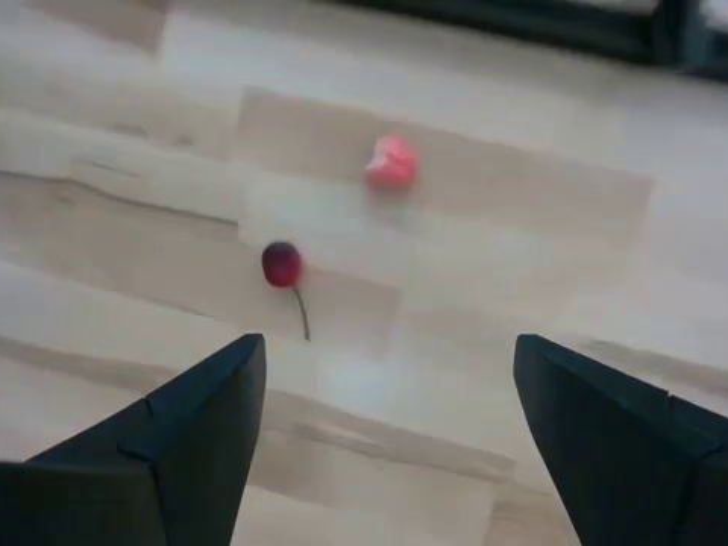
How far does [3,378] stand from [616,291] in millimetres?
356

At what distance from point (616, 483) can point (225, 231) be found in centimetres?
23.9

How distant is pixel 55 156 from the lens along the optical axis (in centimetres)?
28.4

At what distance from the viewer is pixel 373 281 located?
0.270 meters

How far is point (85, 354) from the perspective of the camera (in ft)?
0.948

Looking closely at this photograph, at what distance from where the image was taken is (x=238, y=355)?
3.64 inches

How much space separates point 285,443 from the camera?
279mm

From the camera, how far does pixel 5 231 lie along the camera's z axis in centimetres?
29.0

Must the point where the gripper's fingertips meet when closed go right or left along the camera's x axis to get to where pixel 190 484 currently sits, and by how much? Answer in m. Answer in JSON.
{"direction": "left", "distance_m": 0.033}

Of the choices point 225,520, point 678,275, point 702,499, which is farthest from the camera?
point 678,275

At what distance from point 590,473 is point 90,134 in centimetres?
30.2

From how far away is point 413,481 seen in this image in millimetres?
273

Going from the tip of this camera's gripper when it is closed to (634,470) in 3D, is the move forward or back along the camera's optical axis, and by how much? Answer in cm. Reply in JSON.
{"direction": "back", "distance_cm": 3.9}

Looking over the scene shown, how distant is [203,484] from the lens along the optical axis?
0.072 meters

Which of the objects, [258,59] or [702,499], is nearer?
[702,499]

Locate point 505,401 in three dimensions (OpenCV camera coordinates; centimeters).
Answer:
(7.6, 6.9, 26.6)

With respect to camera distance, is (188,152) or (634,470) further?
(188,152)

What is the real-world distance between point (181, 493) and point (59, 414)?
28.3cm

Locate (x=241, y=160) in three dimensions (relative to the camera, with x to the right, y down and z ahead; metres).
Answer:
(-0.068, -0.063, 0.274)

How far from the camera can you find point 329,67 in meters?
0.266

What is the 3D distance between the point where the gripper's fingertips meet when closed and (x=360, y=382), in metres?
0.170

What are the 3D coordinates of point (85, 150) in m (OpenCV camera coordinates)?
(-0.161, -0.071, 0.282)

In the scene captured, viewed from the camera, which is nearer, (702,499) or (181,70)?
(702,499)

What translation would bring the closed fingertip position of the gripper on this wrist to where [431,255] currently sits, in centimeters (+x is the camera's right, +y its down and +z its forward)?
(2.7, -2.8, 15.7)

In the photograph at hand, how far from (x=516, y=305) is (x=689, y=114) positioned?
0.424 ft

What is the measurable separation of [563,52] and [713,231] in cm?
11.9

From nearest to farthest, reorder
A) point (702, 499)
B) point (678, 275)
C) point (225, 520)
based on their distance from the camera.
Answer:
point (702, 499)
point (225, 520)
point (678, 275)
